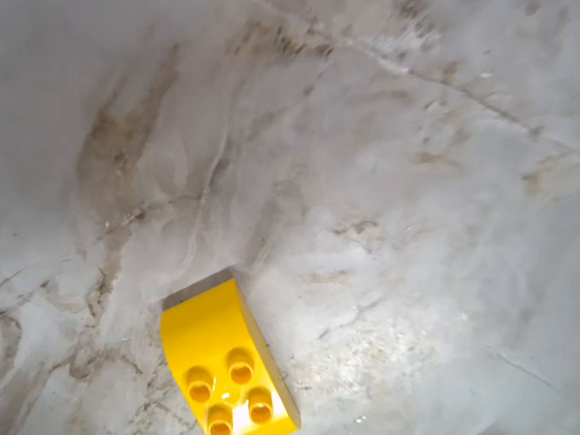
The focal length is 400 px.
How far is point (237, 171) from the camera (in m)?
0.145
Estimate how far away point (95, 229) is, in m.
0.152
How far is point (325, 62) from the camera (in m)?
0.135
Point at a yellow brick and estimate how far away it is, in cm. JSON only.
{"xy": [227, 370], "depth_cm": 14.2}
